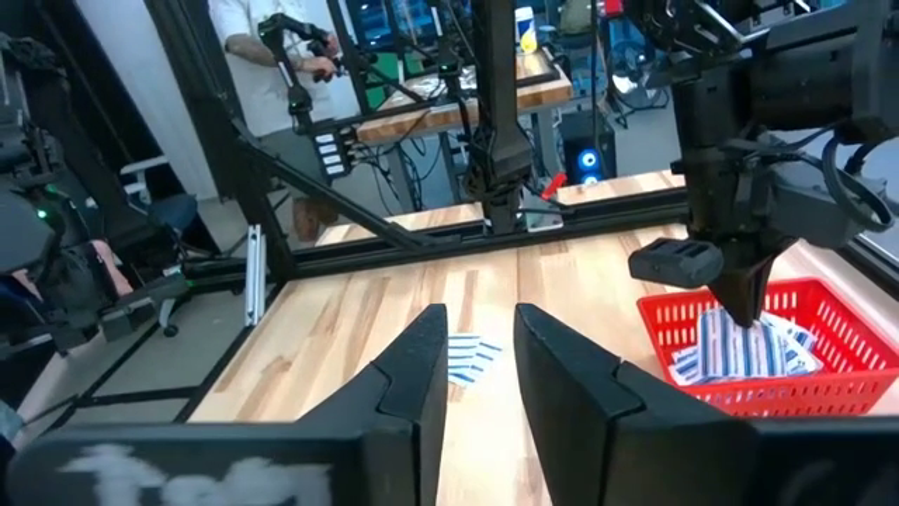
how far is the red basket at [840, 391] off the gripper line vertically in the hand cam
down: 14.8cm
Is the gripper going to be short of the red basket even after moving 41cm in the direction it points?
no
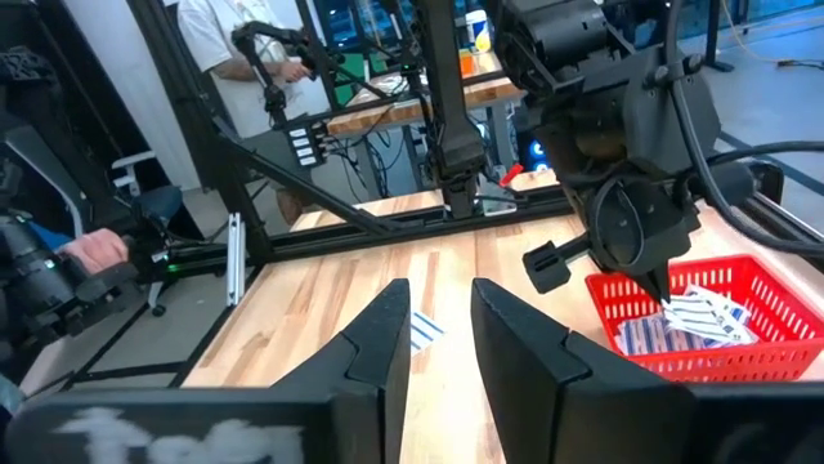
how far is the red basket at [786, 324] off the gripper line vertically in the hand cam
down: 14.0cm
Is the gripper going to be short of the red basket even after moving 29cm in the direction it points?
no
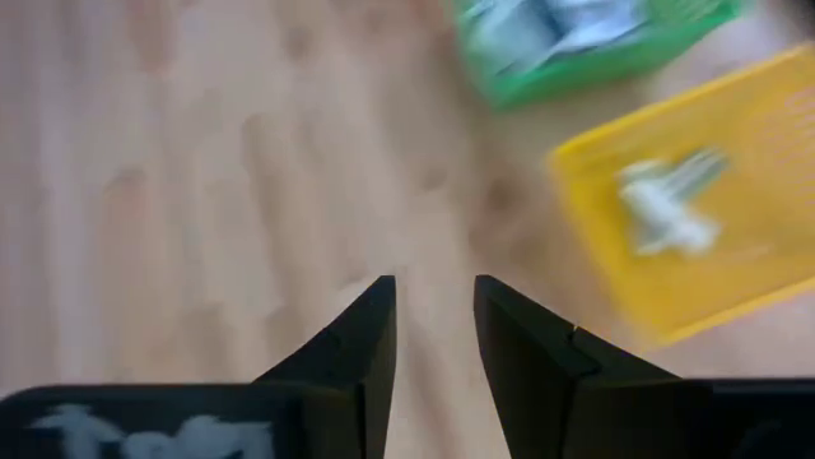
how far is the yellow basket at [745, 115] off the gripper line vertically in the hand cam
up: 3.3cm
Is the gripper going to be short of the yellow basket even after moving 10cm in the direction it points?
yes
